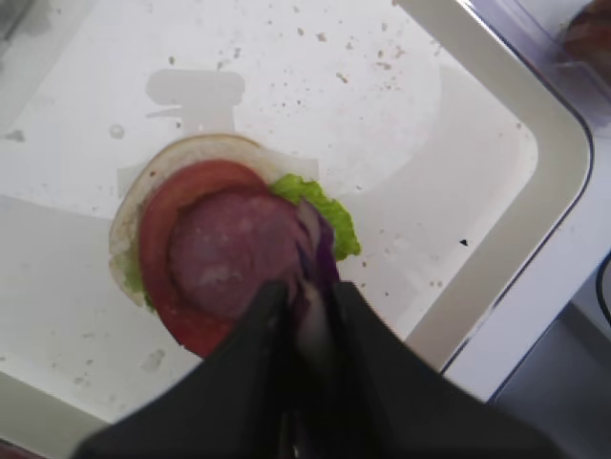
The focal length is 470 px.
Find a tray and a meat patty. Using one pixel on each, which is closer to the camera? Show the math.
Tray: at (516, 239), depth ≈ 22.8 cm
Meat patty: at (228, 252), depth ≈ 17.3 cm
Depths: 17.3 < 22.8
Answer: meat patty
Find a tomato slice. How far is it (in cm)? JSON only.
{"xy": [167, 215], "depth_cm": 17.8}
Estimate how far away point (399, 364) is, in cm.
7.8
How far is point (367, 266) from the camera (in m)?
0.230
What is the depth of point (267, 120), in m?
0.204
